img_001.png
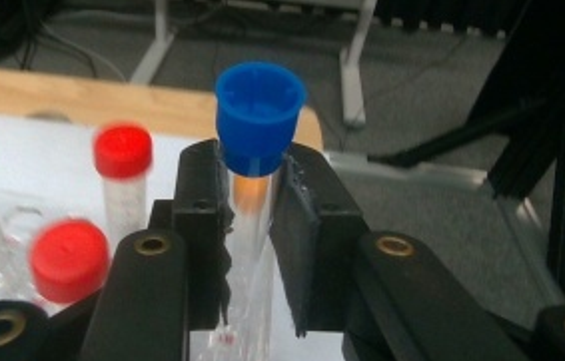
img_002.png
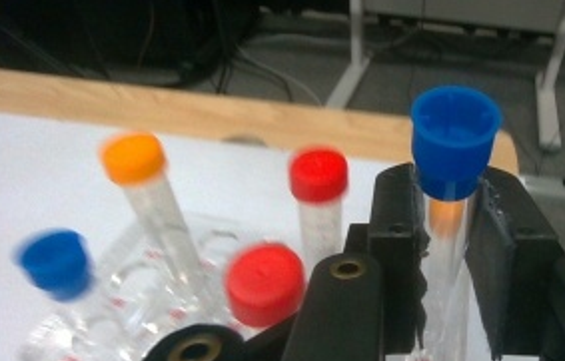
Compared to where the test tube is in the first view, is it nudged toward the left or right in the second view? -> Right.
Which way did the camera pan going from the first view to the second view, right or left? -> Left.
